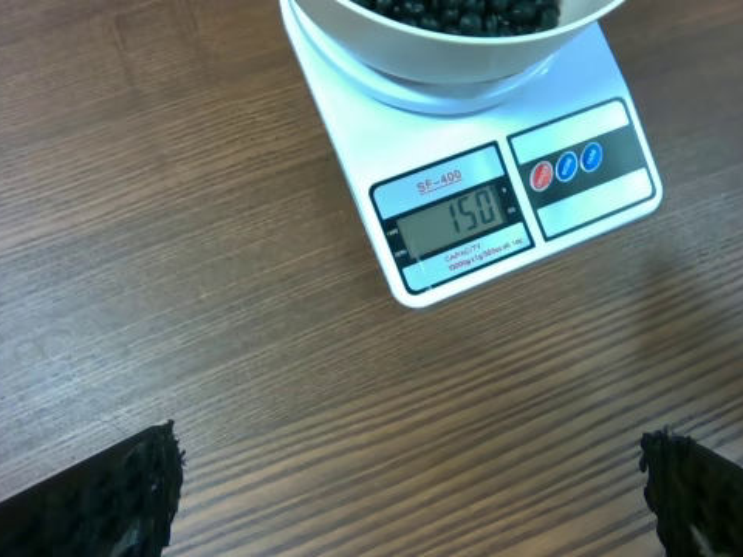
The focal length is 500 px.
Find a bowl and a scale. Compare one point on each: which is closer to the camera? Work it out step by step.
Bowl: at (440, 45), depth ≈ 16.2 cm
Scale: at (579, 93), depth ≈ 25.2 cm
Compare the depths: 16.2 < 25.2
Answer: bowl
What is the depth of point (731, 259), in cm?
27.9
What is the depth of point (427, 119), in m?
0.239
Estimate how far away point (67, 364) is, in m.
0.227
